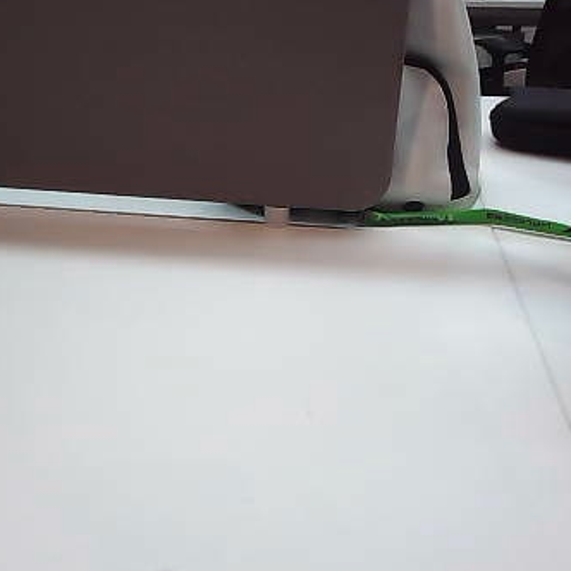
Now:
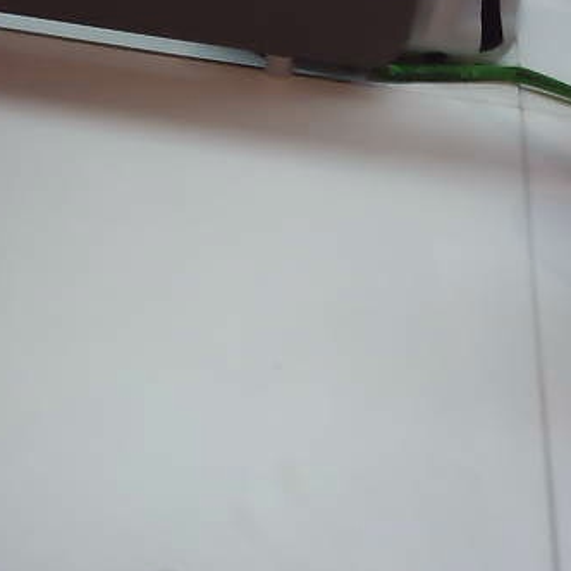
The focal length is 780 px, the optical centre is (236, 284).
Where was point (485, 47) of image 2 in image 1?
[456, 196]
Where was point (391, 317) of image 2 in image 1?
[412, 376]
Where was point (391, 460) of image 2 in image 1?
[435, 478]
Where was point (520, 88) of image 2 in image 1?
[492, 227]
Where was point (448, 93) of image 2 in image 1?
[429, 232]
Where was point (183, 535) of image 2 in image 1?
[236, 544]
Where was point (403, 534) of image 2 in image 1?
[460, 534]
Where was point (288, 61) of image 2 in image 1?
[284, 211]
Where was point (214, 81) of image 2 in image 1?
[219, 230]
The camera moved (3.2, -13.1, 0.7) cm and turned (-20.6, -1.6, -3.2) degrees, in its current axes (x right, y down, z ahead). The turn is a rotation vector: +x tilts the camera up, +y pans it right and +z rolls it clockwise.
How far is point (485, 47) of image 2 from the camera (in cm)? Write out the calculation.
In image 1: (456, 196)
Lens distortion: small
Corrected for the turn = (456, 196) rotated by (20.6, 1.6, 3.2) degrees = (520, -101)
Disparity in y = -101 - 47 = -148 px
Pixels from centre = -101 - 284 = -385 px
Depth = (focal length * move down - pixels from centre * move ahead) / disparity = (780 * (-13.1) - (-385) * 0.7) / (-148) = (-10218 - (-269.5)) / (-148) = -9948.5 / (-148) = 67.2 cm
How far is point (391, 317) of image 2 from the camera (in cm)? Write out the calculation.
In image 1: (412, 376)
Lens distortion: small
Corrected for the turn = (412, 376) rotated by (20.6, 1.6, 3.2) degrees = (442, 102)
Disparity in y = 102 - 317 = -215 px
Pixels from centre = 102 - 284 = -182 px
Depth = (focal length * move down - pixels from centre * move ahead) / disparity = (780 * (-13.1) - (-182) * 0.7) / (-215) = (-10218 - (-127.4)) / (-215) = -10090.6 / (-215) = 46.9 cm
